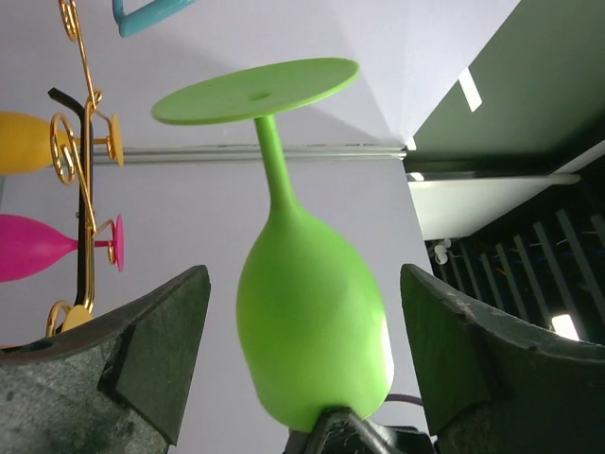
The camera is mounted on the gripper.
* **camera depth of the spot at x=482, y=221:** 85 inches.
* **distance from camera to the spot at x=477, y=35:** 27 inches.
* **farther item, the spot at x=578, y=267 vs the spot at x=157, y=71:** The spot at x=578, y=267.
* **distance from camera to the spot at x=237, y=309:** 7 inches.
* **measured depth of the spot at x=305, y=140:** 37 inches.
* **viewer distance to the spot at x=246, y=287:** 7 inches.
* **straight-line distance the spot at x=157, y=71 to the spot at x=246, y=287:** 24 inches.
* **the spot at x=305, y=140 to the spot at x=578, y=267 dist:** 63 inches.
